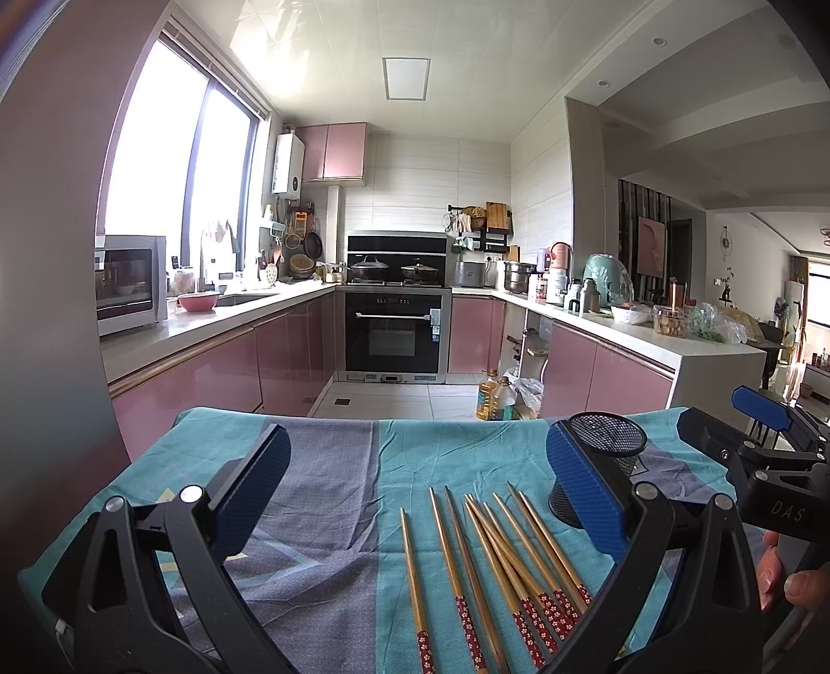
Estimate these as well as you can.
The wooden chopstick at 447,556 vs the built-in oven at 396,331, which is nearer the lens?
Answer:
The wooden chopstick is nearer.
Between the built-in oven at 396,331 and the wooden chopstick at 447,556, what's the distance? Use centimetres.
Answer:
Looks like 227.8 cm.
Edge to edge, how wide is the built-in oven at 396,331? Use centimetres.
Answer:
About 81.8 cm, judging by the image.
